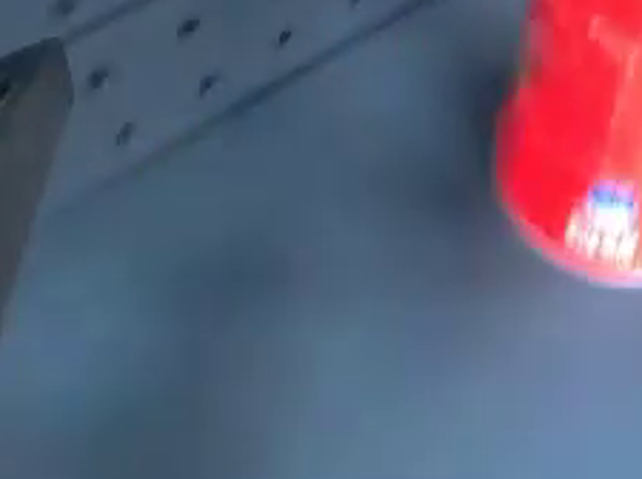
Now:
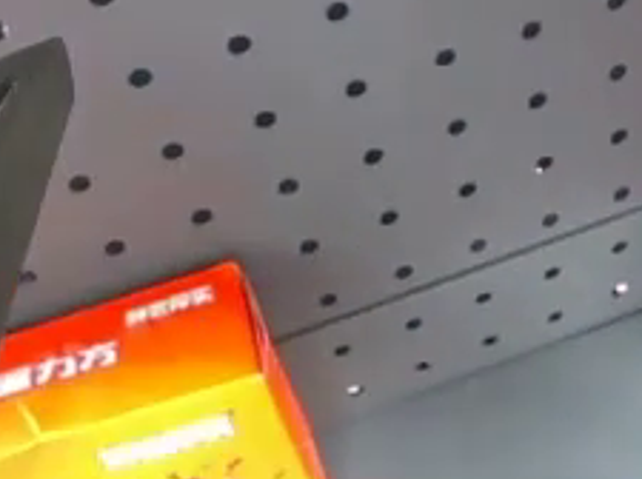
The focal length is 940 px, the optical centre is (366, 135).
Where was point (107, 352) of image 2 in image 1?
out of view
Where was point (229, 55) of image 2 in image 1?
out of view
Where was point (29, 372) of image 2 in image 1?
out of view
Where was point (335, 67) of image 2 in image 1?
out of view
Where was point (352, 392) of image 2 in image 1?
out of view
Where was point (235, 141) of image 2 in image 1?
out of view
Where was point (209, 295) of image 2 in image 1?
out of view
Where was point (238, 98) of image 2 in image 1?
out of view
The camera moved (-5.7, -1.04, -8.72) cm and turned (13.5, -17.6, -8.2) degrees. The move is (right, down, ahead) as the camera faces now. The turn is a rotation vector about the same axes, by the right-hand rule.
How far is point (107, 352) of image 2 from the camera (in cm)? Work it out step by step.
Match in image 1: out of view, so can't triangulate
Depth ≈ 23.7 cm
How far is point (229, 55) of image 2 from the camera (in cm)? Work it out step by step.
Match in image 1: out of view, so can't triangulate
Depth ≈ 22.1 cm
